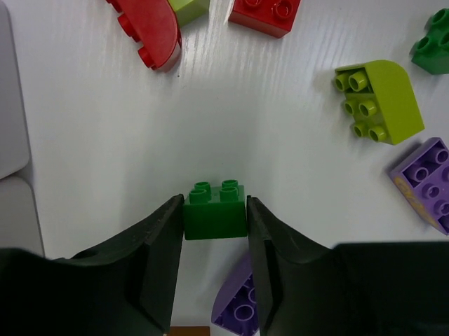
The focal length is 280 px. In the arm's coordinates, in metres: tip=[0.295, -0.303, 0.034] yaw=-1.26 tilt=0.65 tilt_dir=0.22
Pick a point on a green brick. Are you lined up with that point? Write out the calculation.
Green brick: at (215, 220)
Spot straight below the gripper: (214, 202)
Error right in the image ~ 0.000 m
Error up in the image ~ -0.005 m
Image right, in the arm's axes = (cos(yaw), sin(yaw)) = (cos(-1.26), sin(-1.26)) = (0.306, -0.952)
Image up, in the arm's axes = (-sin(yaw), cos(yaw)) = (0.952, 0.306)
Move = error right * image right + error up * image up = 0.000 * (0.306, -0.952) + (-0.005) * (0.952, 0.306) = (-0.005, -0.002) m
Target = tip + move = (0.295, -0.303) + (-0.005, -0.002) = (0.290, -0.305) m
Distance to move = sqrt((-0.005)**2 + (-0.002)**2) = 0.005 m
Lined up (within 0.02 m)? 0.005 < 0.02, so yes
